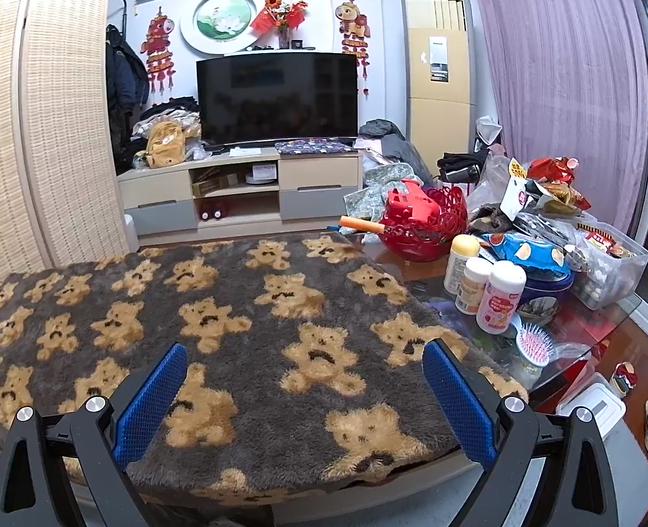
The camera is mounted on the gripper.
Can you measure pixel (x=360, y=51) to pixel (x=111, y=56) in inches? Number only.
Answer: 70.9
Give the depth of pixel (x=360, y=51) relative to the camera. (Unit: inches) Number only.
Answer: 69.6
What distance separates pixel (x=215, y=301) from the camera in inches? Number only.
Answer: 18.2
Please compare pixel (x=111, y=56) and pixel (x=277, y=321) and say which is nearer to the camera.
Answer: pixel (x=277, y=321)
Where along the depth axis is pixel (x=347, y=377), counting from the camera in inches? Number only.
Answer: 13.1
